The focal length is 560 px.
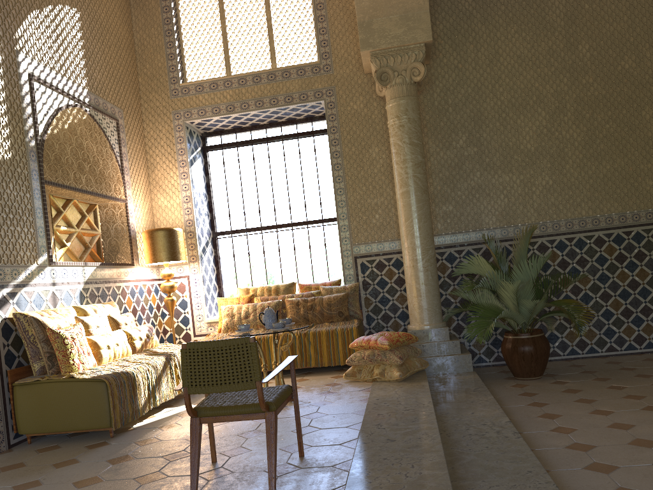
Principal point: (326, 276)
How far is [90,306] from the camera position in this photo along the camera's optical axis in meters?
8.38

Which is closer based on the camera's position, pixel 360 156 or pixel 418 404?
pixel 418 404

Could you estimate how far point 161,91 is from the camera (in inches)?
442

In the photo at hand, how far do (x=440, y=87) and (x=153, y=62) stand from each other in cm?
566

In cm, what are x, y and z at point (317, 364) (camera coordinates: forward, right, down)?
(950, -14, 148)

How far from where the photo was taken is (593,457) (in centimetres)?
535

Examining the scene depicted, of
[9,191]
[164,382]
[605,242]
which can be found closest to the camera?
[9,191]

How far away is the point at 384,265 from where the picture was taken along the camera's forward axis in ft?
35.1

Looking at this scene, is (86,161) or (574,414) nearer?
(574,414)

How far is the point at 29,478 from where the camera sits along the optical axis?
5386 millimetres

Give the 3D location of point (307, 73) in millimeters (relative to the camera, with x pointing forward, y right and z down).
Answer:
(10829, -373, -3901)

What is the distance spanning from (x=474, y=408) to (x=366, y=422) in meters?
1.61

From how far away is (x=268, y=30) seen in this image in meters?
11.2

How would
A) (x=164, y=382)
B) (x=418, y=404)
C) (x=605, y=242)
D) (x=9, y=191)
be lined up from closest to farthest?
(x=418, y=404)
(x=9, y=191)
(x=164, y=382)
(x=605, y=242)

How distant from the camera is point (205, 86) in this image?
1111cm

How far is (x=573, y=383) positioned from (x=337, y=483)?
5.40 meters

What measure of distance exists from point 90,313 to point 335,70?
6.27m

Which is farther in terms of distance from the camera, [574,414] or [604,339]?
[604,339]

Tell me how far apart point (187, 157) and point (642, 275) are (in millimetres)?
8769

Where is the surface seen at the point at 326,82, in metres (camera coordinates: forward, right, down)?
(10.78, -0.01, -3.70)

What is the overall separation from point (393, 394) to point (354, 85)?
243 inches

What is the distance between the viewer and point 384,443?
528cm

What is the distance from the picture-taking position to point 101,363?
7.39 metres
